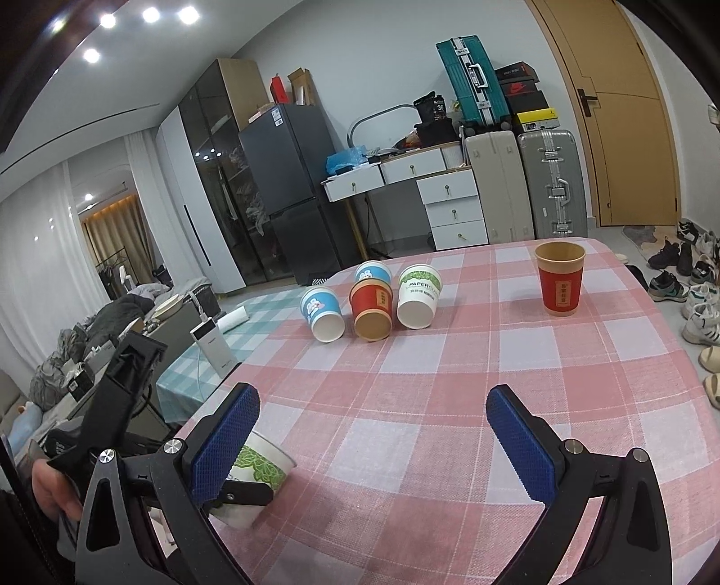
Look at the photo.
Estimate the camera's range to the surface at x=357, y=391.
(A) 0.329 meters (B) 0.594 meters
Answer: A
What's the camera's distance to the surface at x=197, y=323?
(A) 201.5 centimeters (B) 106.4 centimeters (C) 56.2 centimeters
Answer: B
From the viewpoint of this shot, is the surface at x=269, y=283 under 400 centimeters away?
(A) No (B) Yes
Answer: B
